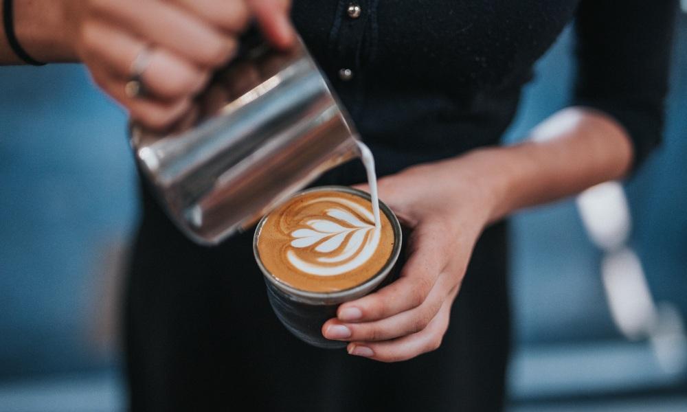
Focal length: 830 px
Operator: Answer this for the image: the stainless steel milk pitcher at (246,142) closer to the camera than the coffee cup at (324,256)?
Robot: Yep
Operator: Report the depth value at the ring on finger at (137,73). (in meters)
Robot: Depth: 0.359 meters.
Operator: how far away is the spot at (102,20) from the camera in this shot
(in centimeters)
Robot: The depth is 36.6 centimeters.
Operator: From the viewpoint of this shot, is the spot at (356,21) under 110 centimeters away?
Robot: Yep
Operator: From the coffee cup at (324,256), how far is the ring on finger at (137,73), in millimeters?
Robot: Close to 181 millimeters.
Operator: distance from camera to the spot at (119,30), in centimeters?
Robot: Depth: 36.3 centimeters.
